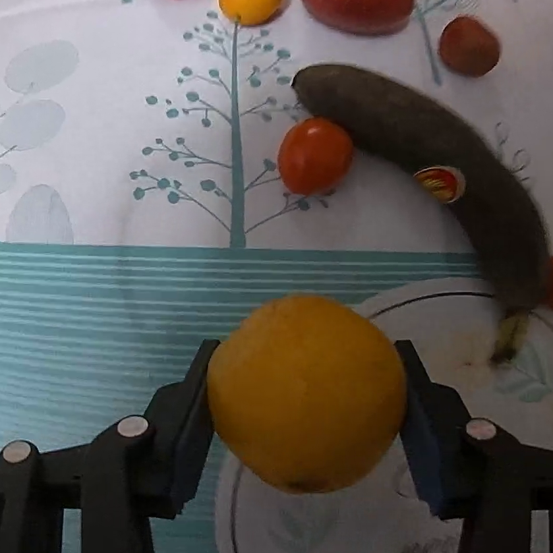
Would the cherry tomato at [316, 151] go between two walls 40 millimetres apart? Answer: Yes
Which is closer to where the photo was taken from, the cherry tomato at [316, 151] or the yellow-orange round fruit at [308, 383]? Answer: The yellow-orange round fruit
